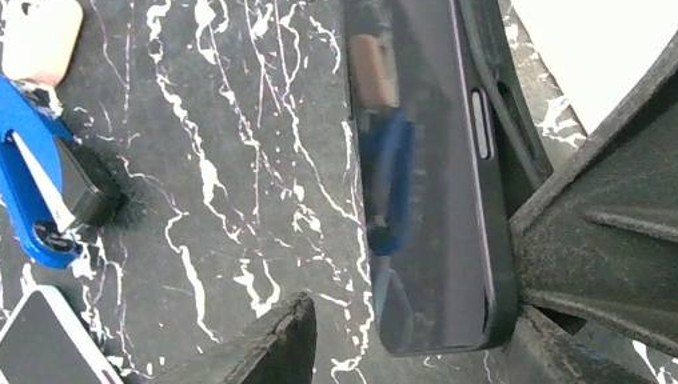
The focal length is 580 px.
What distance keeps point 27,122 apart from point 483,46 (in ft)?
1.265

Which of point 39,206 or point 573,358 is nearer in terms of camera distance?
point 573,358

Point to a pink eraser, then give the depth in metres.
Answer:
(40, 38), 0.440 metres

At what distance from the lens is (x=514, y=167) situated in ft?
0.427

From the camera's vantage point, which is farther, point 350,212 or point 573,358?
point 350,212

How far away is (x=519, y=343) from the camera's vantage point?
11.9 centimetres

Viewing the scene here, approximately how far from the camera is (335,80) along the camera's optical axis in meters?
0.341

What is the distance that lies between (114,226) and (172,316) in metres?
0.081

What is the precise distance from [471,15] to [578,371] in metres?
0.084

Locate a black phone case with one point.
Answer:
[506,138]

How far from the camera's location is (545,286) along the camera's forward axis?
0.407 ft

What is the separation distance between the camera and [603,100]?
0.261 m

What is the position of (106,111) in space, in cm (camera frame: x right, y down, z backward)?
(-16.0, -5.5, -43.2)

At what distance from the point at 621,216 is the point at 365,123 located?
0.265ft

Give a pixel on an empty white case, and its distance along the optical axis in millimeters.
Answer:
[601, 10], 268 millimeters

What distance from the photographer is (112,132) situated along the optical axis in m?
0.425

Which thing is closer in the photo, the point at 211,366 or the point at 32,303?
the point at 211,366

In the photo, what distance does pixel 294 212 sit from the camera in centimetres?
34.2

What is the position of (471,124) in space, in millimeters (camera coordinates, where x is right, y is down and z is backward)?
(30, -15, -129)

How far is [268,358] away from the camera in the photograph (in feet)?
0.350
